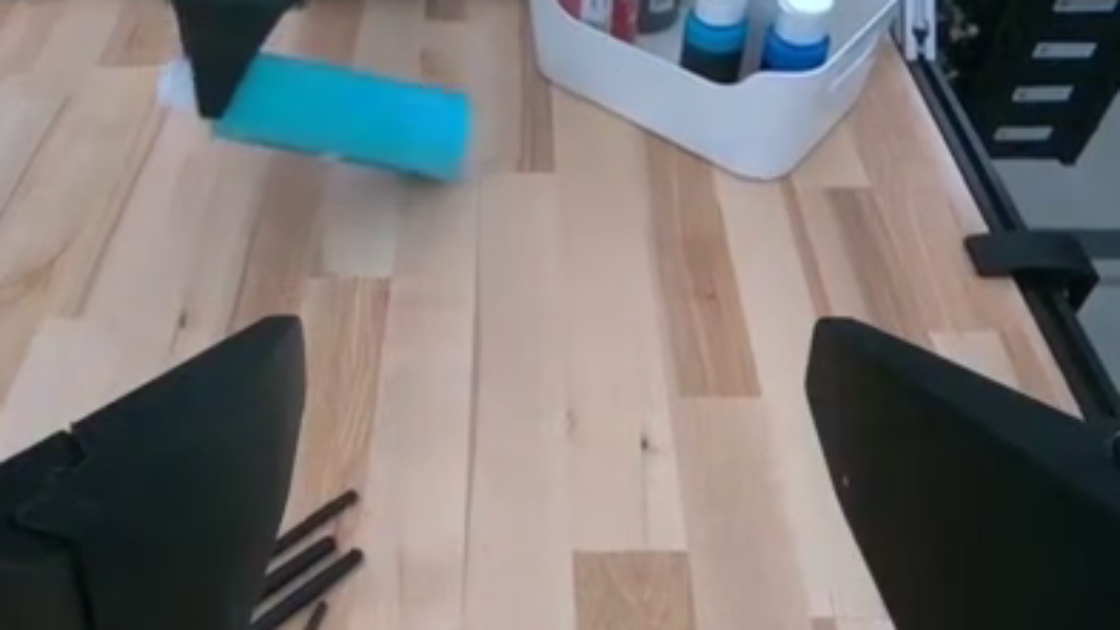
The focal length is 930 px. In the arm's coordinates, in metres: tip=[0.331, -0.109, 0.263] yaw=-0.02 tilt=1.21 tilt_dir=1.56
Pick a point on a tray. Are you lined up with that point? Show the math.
Tray: at (733, 106)
Going straight down, the gripper lands: below the picture
Gap right in the picture: about 0.111 m
Gap up in the picture: about 0.338 m
Picture right, in the arm's axes = (cos(yaw), sin(yaw)) = (cos(-0.02), sin(-0.02)) = (1.000, -0.020)
Picture up, in the arm's axes = (-sin(yaw), cos(yaw)) = (0.020, 1.000)
Move = gap right * picture right + gap up * picture up = 0.111 * (1.000, -0.020) + 0.338 * (0.020, 1.000) = (0.118, 0.336) m
New position = tip + move = (0.331, -0.109) + (0.118, 0.336) = (0.449, 0.227) m
Distance to move = sqrt(0.118^2 + 0.336^2) = 0.356 m
Lined up (within 0.02 m)? 0.356 >= 0.02, so no
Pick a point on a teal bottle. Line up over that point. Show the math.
Teal bottle: at (337, 121)
Going straight down, the gripper lands: below the picture
Gap right in the picture: about -0.095 m
Gap up in the picture: about 0.307 m
Picture right, in the arm's axes = (cos(yaw), sin(yaw)) = (cos(-0.02), sin(-0.02)) = (1.000, -0.020)
Picture up, in the arm's axes = (-sin(yaw), cos(yaw)) = (0.020, 1.000)
Move = gap right * picture right + gap up * picture up = -0.095 * (1.000, -0.020) + 0.307 * (0.020, 1.000) = (-0.089, 0.309) m
New position = tip + move = (0.331, -0.109) + (-0.089, 0.309) = (0.242, 0.200) m
Distance to move = sqrt((-0.089)^2 + 0.309^2) = 0.322 m
Lined up already (within 0.02 m)? 0.322 >= 0.02, so no
